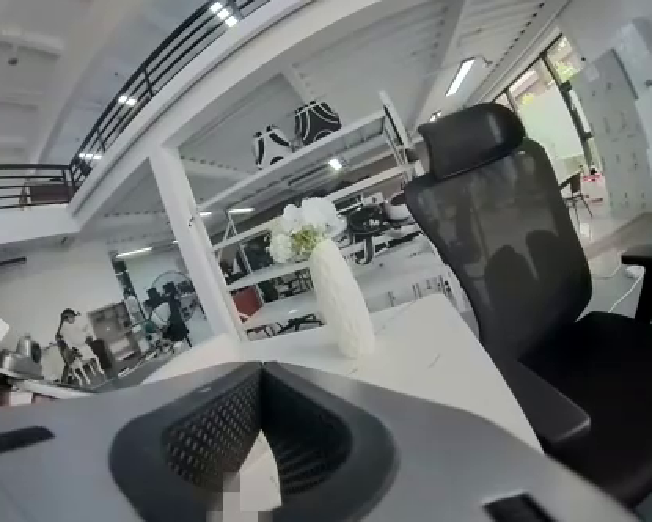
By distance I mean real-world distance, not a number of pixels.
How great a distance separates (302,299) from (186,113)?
7.047ft

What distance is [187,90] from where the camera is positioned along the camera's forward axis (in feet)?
5.23

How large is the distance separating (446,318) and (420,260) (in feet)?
6.18

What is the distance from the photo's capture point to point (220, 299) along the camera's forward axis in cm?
212.5

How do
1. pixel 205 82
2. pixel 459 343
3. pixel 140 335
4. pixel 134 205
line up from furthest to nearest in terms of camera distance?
pixel 140 335
pixel 134 205
pixel 205 82
pixel 459 343

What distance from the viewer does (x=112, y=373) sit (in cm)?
245.5

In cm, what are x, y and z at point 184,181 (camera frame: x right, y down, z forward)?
(-140.8, -81.4, 203.7)

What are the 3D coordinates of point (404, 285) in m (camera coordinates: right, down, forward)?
(0.599, 0.185, 1.834)

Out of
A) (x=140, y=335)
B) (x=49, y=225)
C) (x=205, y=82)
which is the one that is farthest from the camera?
(x=140, y=335)

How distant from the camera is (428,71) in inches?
114.24

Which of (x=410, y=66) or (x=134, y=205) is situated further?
(x=134, y=205)

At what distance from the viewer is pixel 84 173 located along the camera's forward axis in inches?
98.30

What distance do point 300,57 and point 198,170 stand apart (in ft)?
7.54

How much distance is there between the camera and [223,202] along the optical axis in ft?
7.15

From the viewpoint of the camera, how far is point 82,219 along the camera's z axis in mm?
2355

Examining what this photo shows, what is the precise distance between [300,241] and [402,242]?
2.27 metres

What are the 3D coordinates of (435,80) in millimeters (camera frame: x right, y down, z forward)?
(1807, -2635, 3041)

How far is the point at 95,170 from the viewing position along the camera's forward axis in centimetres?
197.2

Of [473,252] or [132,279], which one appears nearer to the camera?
[473,252]

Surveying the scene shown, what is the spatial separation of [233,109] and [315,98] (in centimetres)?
98.4

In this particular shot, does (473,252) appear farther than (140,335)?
No

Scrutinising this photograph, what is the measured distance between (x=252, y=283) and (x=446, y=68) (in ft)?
12.46

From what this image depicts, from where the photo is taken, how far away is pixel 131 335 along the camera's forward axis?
3782mm
